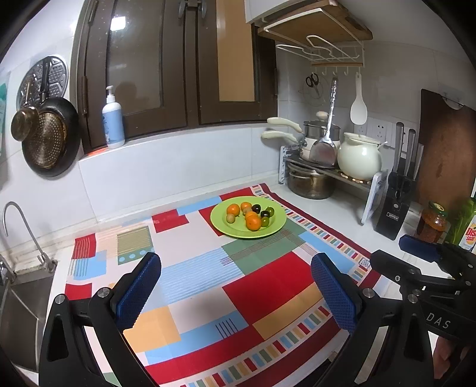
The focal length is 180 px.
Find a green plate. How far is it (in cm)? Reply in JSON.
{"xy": [237, 230], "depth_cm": 47.8}
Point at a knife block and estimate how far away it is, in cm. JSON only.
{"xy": [387, 226], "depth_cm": 39.9}
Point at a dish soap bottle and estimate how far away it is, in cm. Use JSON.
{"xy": [113, 110], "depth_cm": 36.6}
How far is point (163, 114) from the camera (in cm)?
50.2
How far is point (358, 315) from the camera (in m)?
0.054
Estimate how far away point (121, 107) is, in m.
0.430
